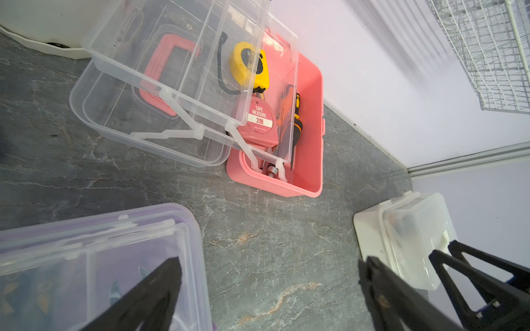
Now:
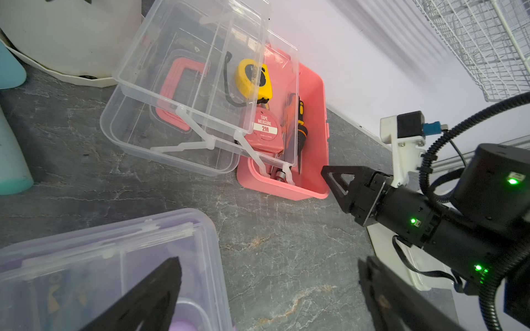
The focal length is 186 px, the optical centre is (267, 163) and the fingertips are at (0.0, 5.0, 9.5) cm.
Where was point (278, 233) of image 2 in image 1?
[266, 229]
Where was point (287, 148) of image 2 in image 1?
[281, 143]
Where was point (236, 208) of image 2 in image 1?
[224, 202]
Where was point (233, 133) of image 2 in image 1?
[224, 123]
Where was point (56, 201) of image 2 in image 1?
[16, 186]
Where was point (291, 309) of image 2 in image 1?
[276, 307]
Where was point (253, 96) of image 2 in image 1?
[249, 84]
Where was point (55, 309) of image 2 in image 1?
[8, 312]
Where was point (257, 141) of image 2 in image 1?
[250, 134]
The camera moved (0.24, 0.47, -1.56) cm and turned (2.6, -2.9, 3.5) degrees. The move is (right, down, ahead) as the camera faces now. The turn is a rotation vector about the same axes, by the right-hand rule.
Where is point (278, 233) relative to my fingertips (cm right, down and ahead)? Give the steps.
Same point in image 1: (266, 229)
Lens distortion: small
Without the rotation = (266, 229) rotated by (-2.6, 2.9, -3.5) degrees = (280, 238)
Disparity in y = 238 - 233 = 5 px, too small to triangulate
Depth by eye ≈ 32.5 cm
Right of the camera ≈ 2.0 cm
Down from the camera ≈ 11.5 cm
Offset = (right, down, depth) - fingertips = (2.0, 11.5, 32.5) - (0.0, 5.0, 9.5) = (2.0, 6.5, 23.0) cm
Between the fingers? no
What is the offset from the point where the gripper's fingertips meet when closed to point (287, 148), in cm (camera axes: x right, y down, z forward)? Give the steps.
Same point in image 1: (281, 143)
Lens distortion: small
Without the rotation = (281, 143) rotated by (-2.6, 2.9, -3.5) degrees = (289, 150)
Disparity in x = 289 - 287 = 2 px, too small to triangulate
Depth by eye ≈ 27.6 cm
Right of the camera ≈ 3.0 cm
Down from the camera ≈ -2.0 cm
Offset = (right, down, depth) - fingertips = (3.0, -2.0, 27.6) - (0.0, 5.0, 9.5) = (3.0, -7.0, 18.1) cm
Between the fingers? no
